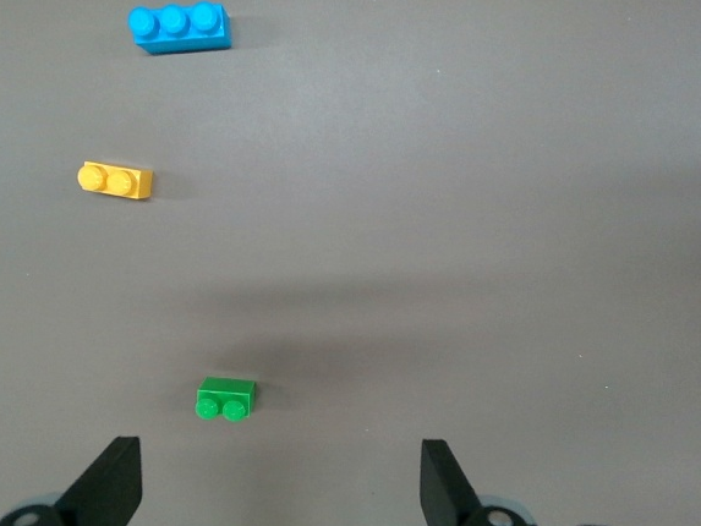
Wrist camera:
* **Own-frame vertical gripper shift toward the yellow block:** up
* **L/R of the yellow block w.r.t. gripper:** left
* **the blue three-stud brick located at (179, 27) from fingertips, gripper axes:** left 12.4 centimeters, up 27.6 centimeters, forward 33.0 centimeters
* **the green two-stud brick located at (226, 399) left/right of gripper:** left
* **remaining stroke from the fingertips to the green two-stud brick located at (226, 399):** 37.9 centimeters
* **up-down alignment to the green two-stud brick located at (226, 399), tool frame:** down 12.3 centimeters
